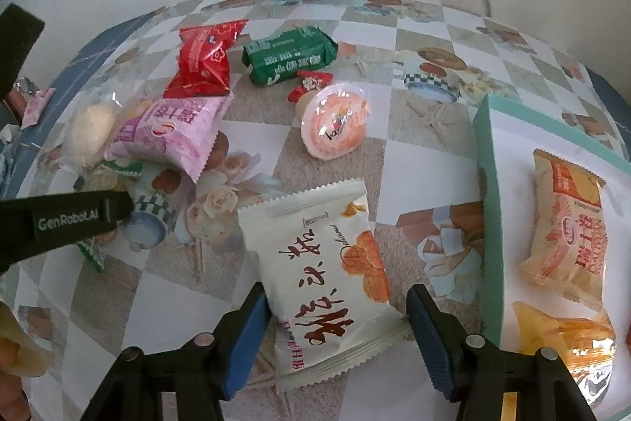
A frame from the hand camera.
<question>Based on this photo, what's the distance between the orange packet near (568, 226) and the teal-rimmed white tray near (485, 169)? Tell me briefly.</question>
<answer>Looks like 0.066 meters.</answer>
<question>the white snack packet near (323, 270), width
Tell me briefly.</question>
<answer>The white snack packet near (323, 270): about 0.051 meters.</answer>
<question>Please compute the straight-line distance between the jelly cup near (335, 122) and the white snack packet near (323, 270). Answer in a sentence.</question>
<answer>That's roughly 0.088 meters.</answer>
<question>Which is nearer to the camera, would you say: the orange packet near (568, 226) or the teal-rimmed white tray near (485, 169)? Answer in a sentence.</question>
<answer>The orange packet is the nearer one.</answer>
